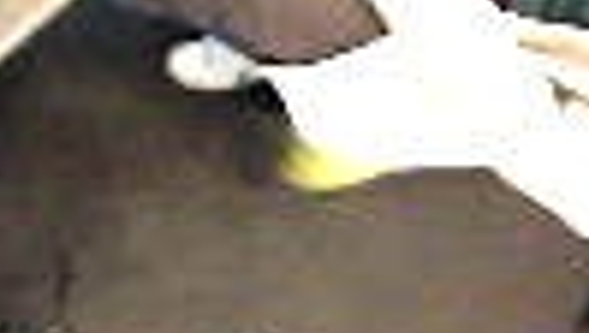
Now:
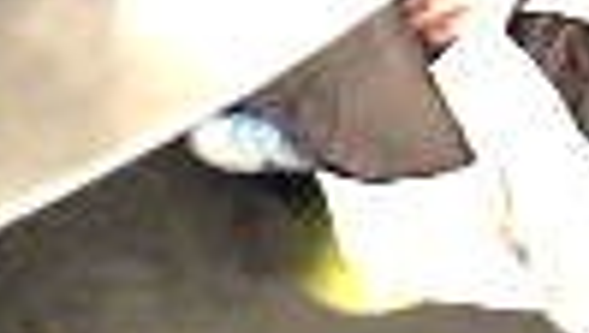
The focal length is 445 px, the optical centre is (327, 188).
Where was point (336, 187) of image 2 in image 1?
[280, 80]
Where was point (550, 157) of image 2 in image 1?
[458, 21]
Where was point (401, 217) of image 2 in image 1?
[338, 95]
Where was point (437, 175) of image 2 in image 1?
[356, 49]
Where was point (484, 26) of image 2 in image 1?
out of view
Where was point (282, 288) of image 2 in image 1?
[291, 196]
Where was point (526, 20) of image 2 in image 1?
out of view
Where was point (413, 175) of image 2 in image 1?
[335, 52]
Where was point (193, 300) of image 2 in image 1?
[206, 217]
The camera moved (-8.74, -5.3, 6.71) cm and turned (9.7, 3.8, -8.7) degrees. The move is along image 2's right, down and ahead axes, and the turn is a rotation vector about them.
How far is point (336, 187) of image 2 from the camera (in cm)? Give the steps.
In image 1: (280, 80)
Lens distortion: small
With the camera's turn undone = (280, 80) rotated by (-9.7, -3.8, 8.7) degrees = (263, 149)
Parallax in x = 263 - 336 = -73 px
Pixels from centre = 263 - 327 = -64 px
Depth = (focal length * move right - pixels from centre * move ahead) / parallax = (445 * (-8.74) - (-64) * 6.71) / (-73) = (-3889.3 - (-429.44)) / (-73) = -3459.86 / (-73) = 47.4 cm
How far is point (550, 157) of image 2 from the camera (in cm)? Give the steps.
In image 1: (458, 21)
Lens distortion: too large to triangulate
Depth: about 38.2 cm
